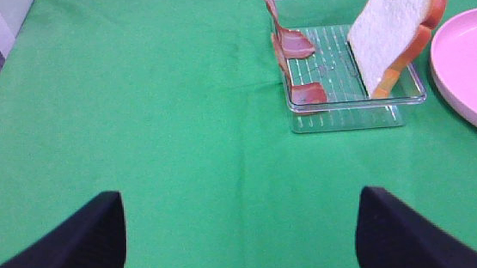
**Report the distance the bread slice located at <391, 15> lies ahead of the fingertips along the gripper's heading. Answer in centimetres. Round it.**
34

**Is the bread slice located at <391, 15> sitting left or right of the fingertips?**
right

